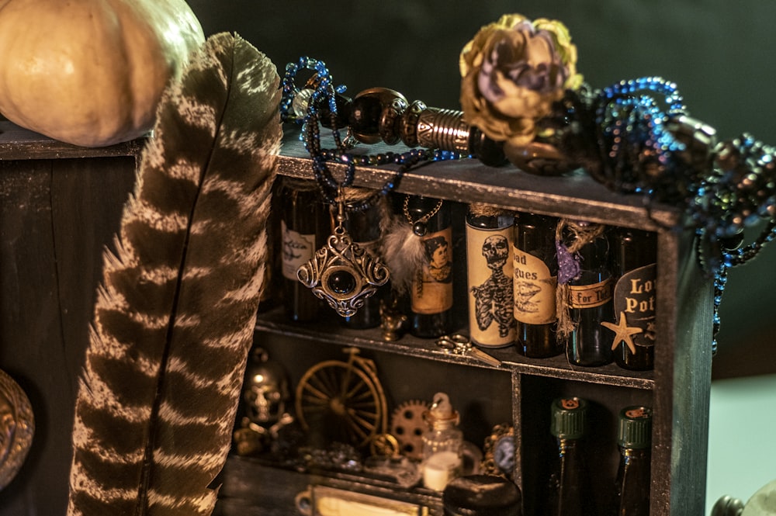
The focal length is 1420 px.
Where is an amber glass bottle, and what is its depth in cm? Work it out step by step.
Pixel: (535, 285)
Edges: (533, 214), (538, 357)
Apparent span = √((538 - 533)² + (357 - 214)²) = 143 px
Real span ≈ 6.1 cm
Depth = focal length × real span / apparent span = 1420 × 6.1 / 143 = 60.6 cm
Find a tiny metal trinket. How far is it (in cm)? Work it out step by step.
Pixel: (343, 271)
Edges: (339, 205), (359, 307)
Apparent span = √((359 - 339)² + (307 - 205)²) = 104 px
Real span ≈ 4.6 cm
Depth = focal length × real span / apparent span = 1420 × 4.6 / 104 = 62.8 cm
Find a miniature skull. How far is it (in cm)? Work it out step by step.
Pixel: (265, 392)
Edges: (265, 355), (265, 426)
Apparent span = 426 - 355 = 71 px
Real span ≈ 3.6 cm
Depth = focal length × real span / apparent span = 1420 × 3.6 / 71 = 72.0 cm
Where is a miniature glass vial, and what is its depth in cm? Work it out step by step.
Pixel: (441, 444)
Edges: (439, 490), (443, 393)
Apparent span = √((443 - 439)² + (490 - 393)²) = 97 px
Real span ≈ 4.7 cm
Depth = focal length × real span / apparent span = 1420 × 4.7 / 97 = 68.8 cm
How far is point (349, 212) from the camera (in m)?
0.638
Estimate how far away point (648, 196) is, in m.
0.541
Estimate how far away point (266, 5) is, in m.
0.722
